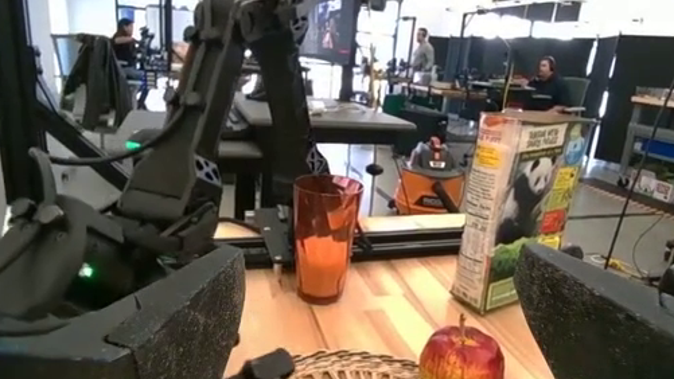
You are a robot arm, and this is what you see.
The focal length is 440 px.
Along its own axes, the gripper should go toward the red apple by 3.4 in to the right and 8.6 in down.
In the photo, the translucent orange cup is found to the left of the gripper.
